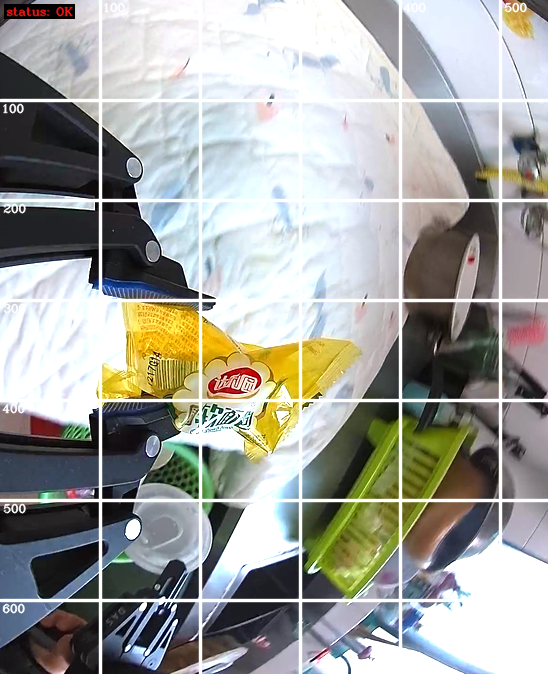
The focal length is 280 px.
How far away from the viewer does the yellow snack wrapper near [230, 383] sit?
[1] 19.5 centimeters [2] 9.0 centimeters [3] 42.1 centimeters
2
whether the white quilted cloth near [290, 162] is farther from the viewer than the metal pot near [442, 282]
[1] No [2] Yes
1
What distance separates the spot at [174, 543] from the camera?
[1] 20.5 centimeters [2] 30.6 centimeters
1
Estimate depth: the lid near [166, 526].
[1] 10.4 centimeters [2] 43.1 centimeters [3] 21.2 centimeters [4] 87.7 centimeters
3
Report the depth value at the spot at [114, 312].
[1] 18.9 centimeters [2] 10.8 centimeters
1
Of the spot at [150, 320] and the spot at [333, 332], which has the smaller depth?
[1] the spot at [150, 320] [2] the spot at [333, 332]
1
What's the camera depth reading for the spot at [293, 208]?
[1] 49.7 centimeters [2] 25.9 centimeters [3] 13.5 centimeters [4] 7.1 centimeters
2
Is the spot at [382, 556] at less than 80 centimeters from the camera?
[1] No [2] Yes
2
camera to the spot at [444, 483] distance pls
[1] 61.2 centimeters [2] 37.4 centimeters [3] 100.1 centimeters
2
